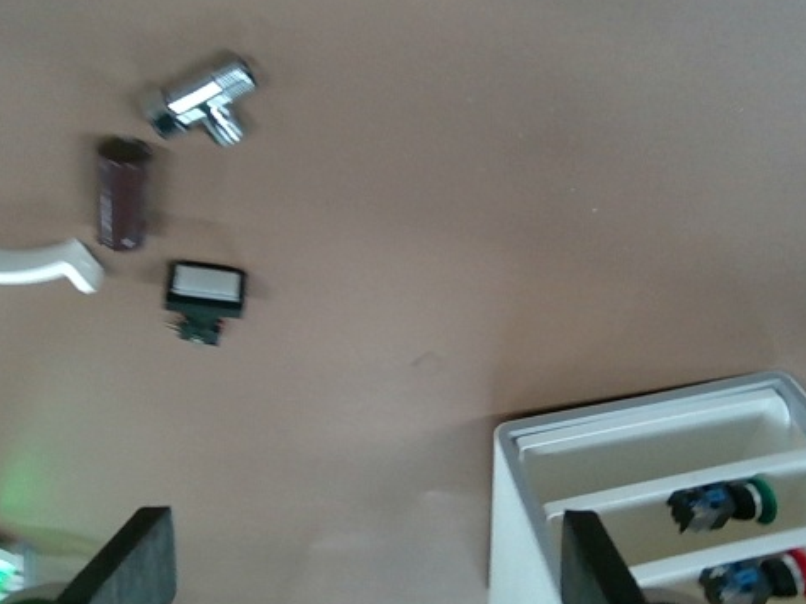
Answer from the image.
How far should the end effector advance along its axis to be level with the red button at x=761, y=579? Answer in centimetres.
Around 31 cm.
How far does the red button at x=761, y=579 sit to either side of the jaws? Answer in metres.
Right by 0.27 m.
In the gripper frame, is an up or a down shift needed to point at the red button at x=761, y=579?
Down.
